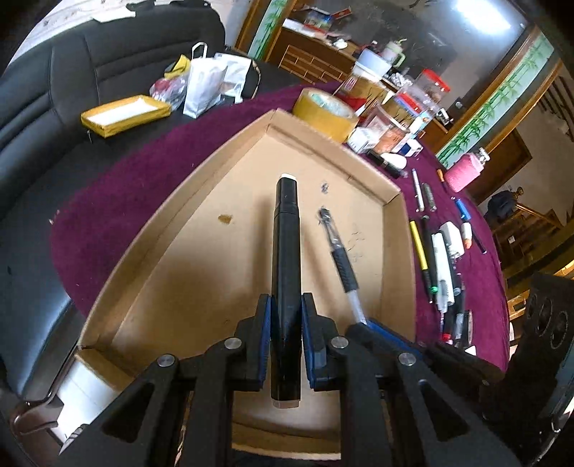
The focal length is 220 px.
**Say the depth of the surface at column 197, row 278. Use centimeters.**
Roughly 14cm from the viewpoint.

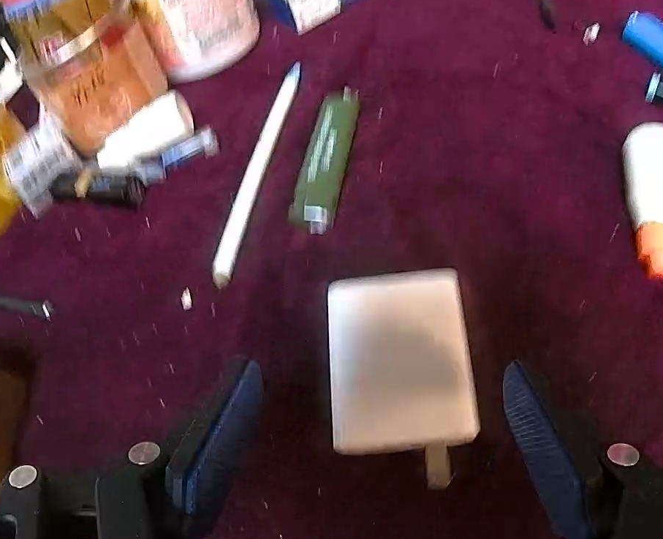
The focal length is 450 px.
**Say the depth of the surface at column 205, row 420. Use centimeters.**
Roughly 9cm from the viewpoint.

